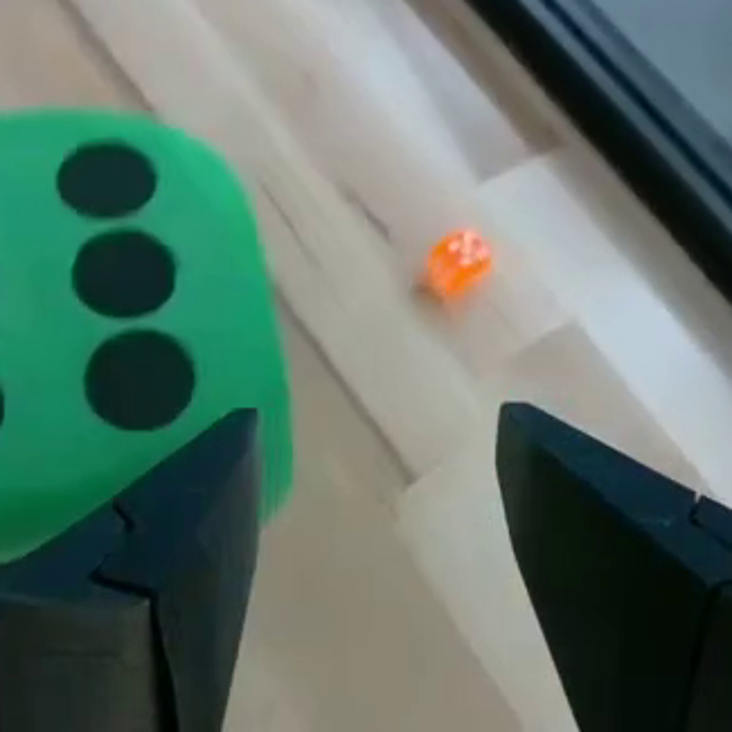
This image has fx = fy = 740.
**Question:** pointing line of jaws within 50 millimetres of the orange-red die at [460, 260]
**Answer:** Yes

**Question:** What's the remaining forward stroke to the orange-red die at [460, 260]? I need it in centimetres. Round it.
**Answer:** Something like 11 centimetres.

